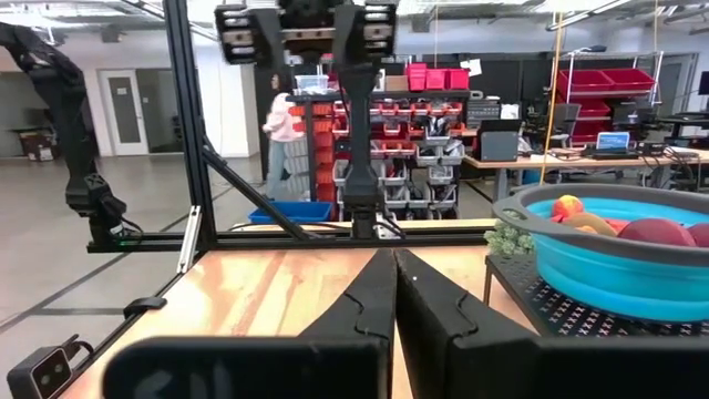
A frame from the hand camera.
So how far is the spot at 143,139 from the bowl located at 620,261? 19.8 feet
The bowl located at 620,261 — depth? 0.9 feet
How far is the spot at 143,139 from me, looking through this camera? 17.1 feet
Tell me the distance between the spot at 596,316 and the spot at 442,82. 7.7 feet
